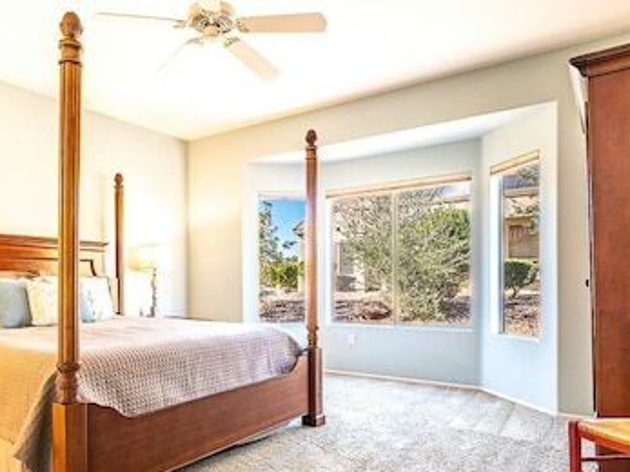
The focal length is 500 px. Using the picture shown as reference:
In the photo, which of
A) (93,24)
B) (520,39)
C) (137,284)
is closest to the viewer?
(93,24)

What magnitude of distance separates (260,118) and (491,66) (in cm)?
224

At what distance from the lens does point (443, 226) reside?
17.5ft

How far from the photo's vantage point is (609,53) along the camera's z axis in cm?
257

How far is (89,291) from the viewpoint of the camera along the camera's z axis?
395 centimetres

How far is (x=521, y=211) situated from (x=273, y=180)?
101 inches

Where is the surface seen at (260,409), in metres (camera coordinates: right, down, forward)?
(-0.36, 1.11, 3.11)

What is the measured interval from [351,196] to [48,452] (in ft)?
14.3

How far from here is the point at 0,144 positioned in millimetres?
3961

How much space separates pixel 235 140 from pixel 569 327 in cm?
373

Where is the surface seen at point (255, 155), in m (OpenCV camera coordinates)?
(-0.70, -0.88, 5.60)

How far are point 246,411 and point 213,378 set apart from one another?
1.29ft

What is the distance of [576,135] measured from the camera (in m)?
4.10

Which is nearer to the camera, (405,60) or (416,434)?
(416,434)

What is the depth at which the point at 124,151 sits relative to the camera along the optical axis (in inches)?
204

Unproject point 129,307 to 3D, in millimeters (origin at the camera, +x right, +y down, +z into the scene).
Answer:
(-1981, 766, 5076)

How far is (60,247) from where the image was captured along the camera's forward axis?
1.93 meters

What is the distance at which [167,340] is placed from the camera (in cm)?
265

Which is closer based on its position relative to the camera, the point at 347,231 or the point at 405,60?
the point at 405,60

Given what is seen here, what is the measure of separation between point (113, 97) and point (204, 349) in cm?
289

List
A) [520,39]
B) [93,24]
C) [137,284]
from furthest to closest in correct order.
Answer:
[137,284], [520,39], [93,24]

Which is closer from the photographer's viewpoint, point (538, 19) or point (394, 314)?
point (538, 19)

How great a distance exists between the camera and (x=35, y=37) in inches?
131
